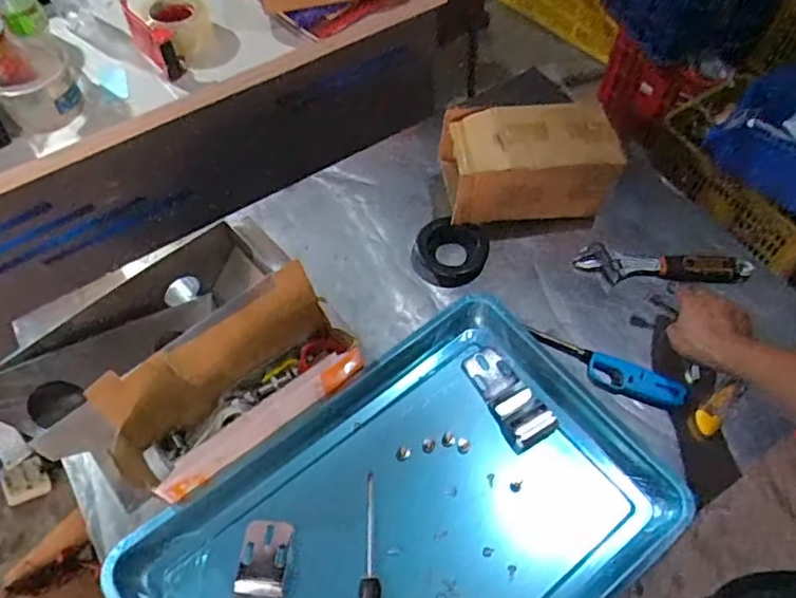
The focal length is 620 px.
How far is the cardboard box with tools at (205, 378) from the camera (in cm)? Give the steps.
Edges: (111, 460), (329, 321)
True size ~ 32.0 cm
Size in pixels = sqrt((329 - 111)**2 + (460 - 321)**2) = 259 px
Depth = focal length * true size / size in pixels = 620 * 32.0 / 259 = 76.6 cm
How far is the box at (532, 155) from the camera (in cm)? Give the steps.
Edges: (441, 165), (626, 156)
True size ~ 28.5 cm
Size in pixels = sqrt((626 - 441)**2 + (165 - 156)**2) = 185 px
Depth = focal length * true size / size in pixels = 620 * 28.5 / 185 = 95.5 cm
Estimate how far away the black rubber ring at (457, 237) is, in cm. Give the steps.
Edges: (411, 251), (489, 251)
True size ~ 11.9 cm
Size in pixels = 489 - 411 = 78 px
Depth = focal length * true size / size in pixels = 620 * 11.9 / 78 = 94.6 cm
